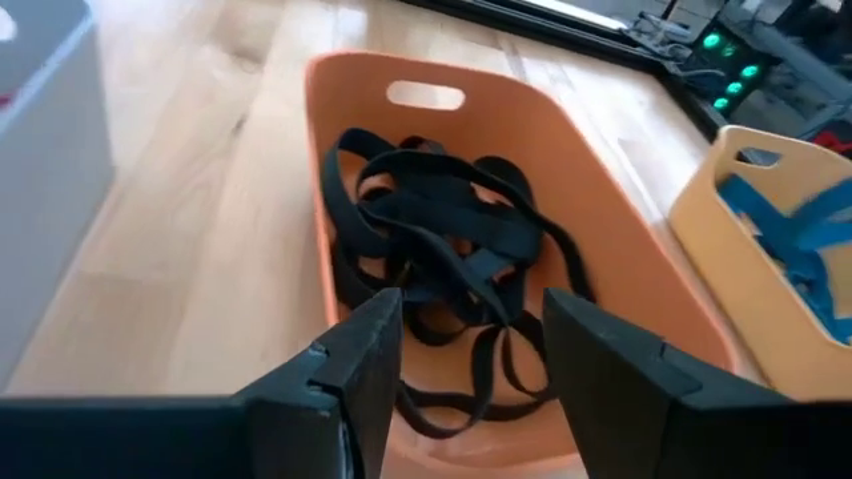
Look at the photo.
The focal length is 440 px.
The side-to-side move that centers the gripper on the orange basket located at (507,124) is 4.0 cm to the right.
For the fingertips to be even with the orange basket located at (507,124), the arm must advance 17.8 cm.
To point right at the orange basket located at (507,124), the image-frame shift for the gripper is up.
